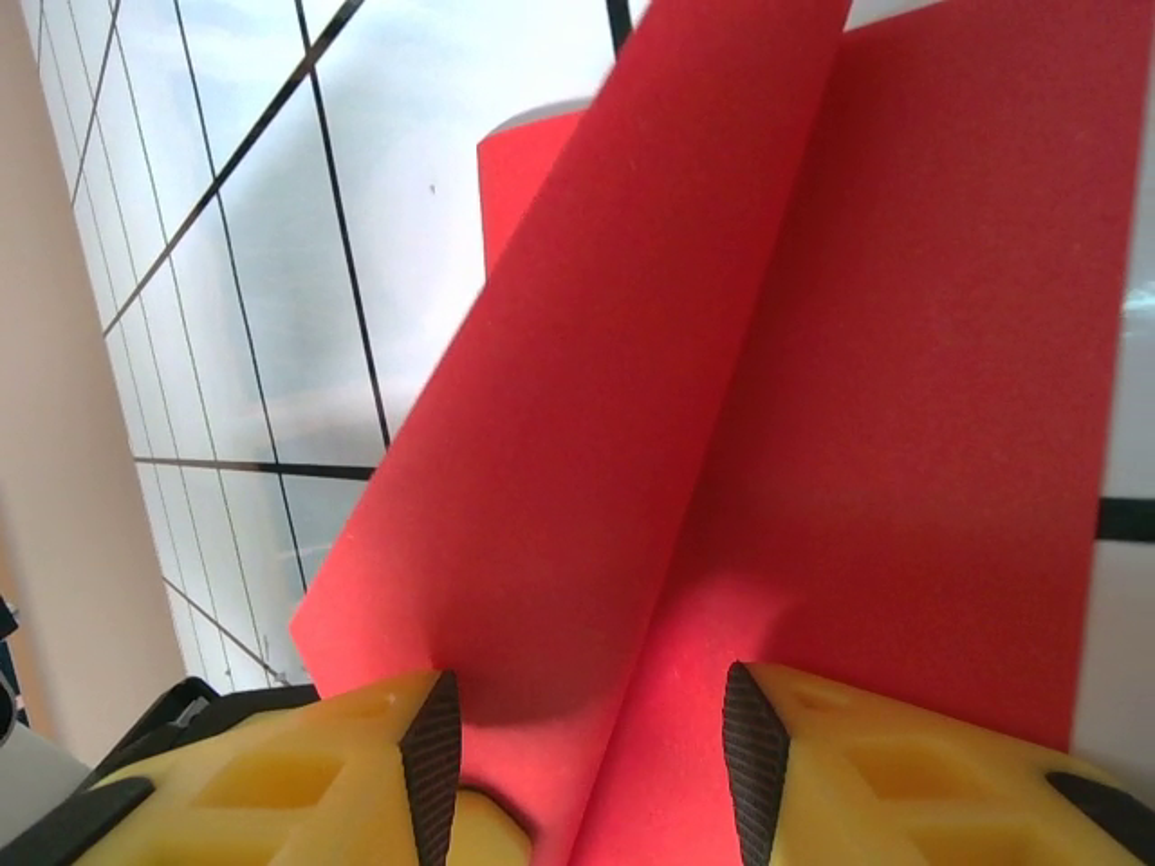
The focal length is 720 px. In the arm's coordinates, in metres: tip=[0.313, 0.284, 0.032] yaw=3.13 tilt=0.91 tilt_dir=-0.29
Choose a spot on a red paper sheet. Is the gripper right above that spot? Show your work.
Red paper sheet: pixel (502, 551)
Spot straight below the gripper: (592, 703)
Error right in the picture ~ -0.005 m
Error up in the picture ~ 0.023 m
Picture right, in the arm's axes = (cos(yaw), sin(yaw)) = (cos(3.13), sin(3.13)) = (-1.000, 0.012)
Picture up, in the arm's axes = (-sin(yaw), cos(yaw)) = (-0.012, -1.000)
Move = error right * picture right + error up * picture up = -0.005 * (-1.000, 0.012) + 0.023 * (-0.012, -1.000) = (0.005, -0.023) m
Target = tip + move = (0.313, 0.284) + (0.005, -0.023) = (0.318, 0.261) m
Length of the move = sqrt(0.005**2 + (-0.023)**2) = 0.024 m
Lined up (within 0.02 m)? 0.024 >= 0.02, so no
